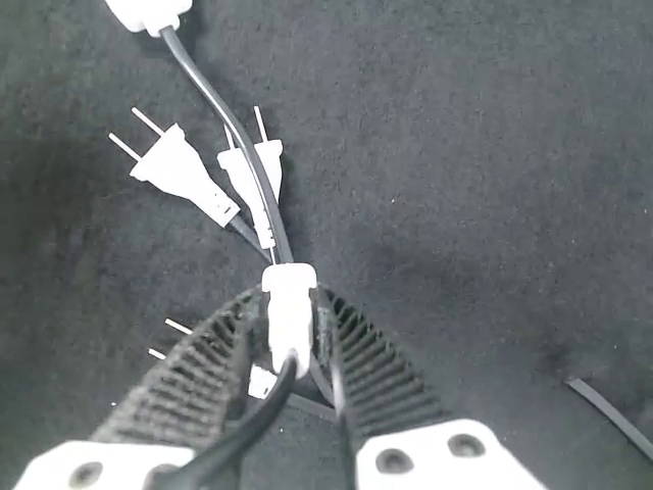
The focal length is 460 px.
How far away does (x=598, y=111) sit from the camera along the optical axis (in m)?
0.19

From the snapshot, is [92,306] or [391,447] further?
[92,306]

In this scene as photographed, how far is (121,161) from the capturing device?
17.7cm

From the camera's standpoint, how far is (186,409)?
8.5 cm

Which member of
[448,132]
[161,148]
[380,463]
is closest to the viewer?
[380,463]

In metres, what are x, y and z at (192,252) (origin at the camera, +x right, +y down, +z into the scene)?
(-0.049, 0.005, 0.178)

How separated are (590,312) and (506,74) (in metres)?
0.10

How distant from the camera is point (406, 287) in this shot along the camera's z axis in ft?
0.61

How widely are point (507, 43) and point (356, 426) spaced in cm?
16.8

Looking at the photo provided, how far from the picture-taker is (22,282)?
17.4cm

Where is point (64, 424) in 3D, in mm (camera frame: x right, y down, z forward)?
(-96, 70, 175)

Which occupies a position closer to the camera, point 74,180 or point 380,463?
point 380,463

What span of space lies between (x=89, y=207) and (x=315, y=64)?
0.10 metres

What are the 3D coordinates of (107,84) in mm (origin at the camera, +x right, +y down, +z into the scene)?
(-81, -58, 176)

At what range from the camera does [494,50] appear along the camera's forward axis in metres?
0.19

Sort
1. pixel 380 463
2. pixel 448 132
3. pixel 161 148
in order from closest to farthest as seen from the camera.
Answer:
pixel 380 463 < pixel 161 148 < pixel 448 132

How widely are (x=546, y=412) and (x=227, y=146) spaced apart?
166mm

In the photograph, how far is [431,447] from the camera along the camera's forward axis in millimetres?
77

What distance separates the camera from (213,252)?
0.18 meters

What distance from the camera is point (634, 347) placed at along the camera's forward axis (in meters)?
0.19

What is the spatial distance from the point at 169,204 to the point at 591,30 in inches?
7.26

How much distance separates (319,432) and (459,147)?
12.6 centimetres

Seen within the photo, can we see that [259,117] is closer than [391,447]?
No
